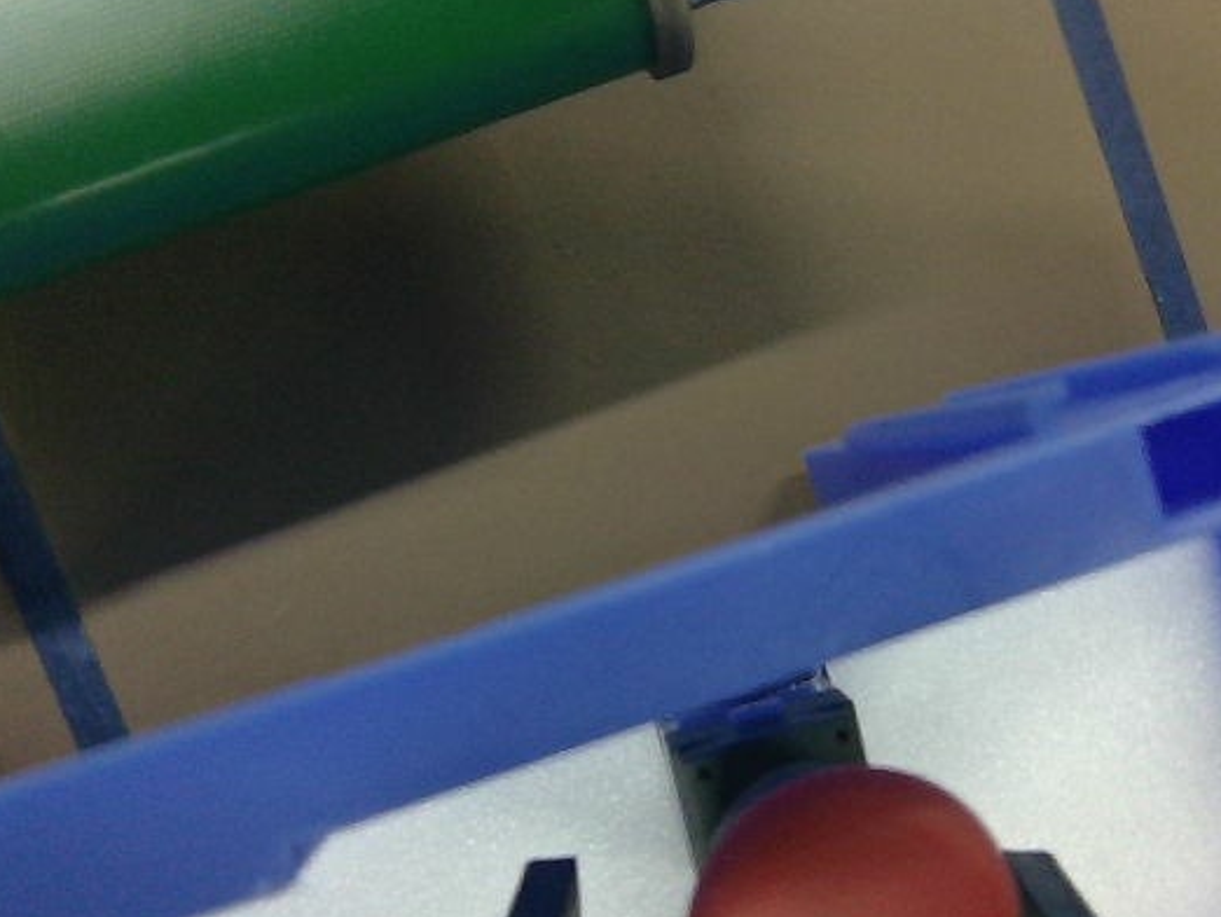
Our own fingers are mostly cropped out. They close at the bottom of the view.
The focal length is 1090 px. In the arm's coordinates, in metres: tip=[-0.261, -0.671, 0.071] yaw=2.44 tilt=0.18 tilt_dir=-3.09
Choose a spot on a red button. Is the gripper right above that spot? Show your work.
Red button: at (854, 908)
Where the gripper would land: (786, 908)
Offset right in the picture ≈ 0.007 m
Offset up in the picture ≈ 0.004 m
Picture right, in the arm's axes = (cos(yaw), sin(yaw)) = (cos(2.44), sin(2.44)) = (-0.764, 0.645)
Picture up, in the arm's axes = (-sin(yaw), cos(yaw)) = (-0.645, -0.764)
Move = offset right · picture right + offset up · picture up = 0.007 · (-0.764, 0.645) + 0.004 · (-0.645, -0.764) = (-0.008, 0.001) m
Target = tip + move = (-0.261, -0.671) + (-0.008, 0.001) = (-0.269, -0.670) m
Length of the move = √((-0.008)² + 0.001²) = 0.008 m
Lined up (within 0.02 m)? 0.008 < 0.02, so yes
